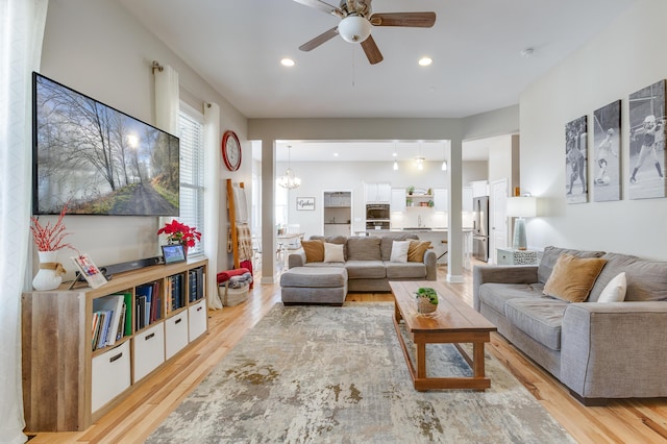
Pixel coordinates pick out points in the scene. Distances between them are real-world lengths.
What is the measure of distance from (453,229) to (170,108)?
16.3 feet

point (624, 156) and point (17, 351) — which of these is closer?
point (17, 351)

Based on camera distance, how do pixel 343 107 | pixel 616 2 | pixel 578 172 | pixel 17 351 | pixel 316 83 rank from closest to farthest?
pixel 17 351, pixel 616 2, pixel 578 172, pixel 316 83, pixel 343 107

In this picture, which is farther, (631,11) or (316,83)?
(316,83)

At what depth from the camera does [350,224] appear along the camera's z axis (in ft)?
34.1

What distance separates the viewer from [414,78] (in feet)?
13.8

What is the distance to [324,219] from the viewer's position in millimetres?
10664

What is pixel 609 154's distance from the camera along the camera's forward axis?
3053 millimetres

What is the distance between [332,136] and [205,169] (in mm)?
2520

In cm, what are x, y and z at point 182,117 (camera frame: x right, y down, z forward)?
(-182, -126, 389)

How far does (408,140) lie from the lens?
5941mm

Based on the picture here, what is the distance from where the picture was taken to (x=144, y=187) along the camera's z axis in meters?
2.81

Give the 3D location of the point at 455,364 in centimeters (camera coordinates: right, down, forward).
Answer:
(99, 115, 261)

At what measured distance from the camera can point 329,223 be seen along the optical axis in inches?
422

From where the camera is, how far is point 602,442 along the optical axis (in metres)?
1.72

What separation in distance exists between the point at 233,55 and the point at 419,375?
144 inches

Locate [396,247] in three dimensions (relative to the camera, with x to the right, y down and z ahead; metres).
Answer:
(1.05, 0.43, 5.39)

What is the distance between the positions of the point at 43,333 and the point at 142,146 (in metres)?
1.58

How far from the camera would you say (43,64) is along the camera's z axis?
6.61 feet

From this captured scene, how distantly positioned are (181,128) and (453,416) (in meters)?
3.97

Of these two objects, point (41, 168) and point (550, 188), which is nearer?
point (41, 168)

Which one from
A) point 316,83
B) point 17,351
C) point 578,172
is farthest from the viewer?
point 316,83

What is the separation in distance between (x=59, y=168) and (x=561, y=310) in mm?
3676
